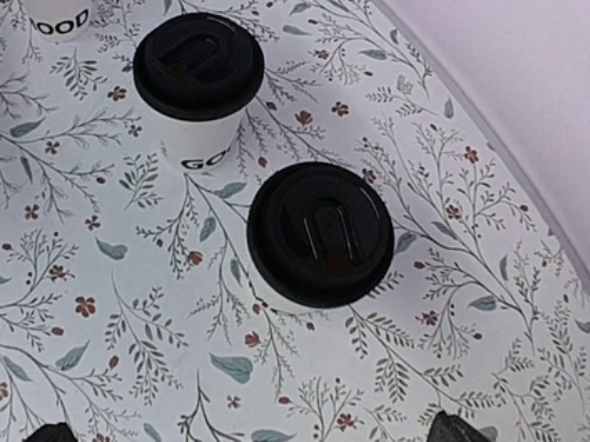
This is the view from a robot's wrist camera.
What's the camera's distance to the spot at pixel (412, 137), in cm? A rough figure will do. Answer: About 46 cm from the camera.
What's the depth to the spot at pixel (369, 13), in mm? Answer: About 516 mm.
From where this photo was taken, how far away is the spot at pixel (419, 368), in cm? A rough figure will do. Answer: Around 37 cm.
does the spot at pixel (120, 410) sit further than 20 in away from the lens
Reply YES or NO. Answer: NO
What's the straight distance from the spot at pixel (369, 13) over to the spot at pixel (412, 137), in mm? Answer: Looks like 175 mm.
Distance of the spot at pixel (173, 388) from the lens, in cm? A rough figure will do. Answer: The camera is 32 cm from the spot at pixel (173, 388).
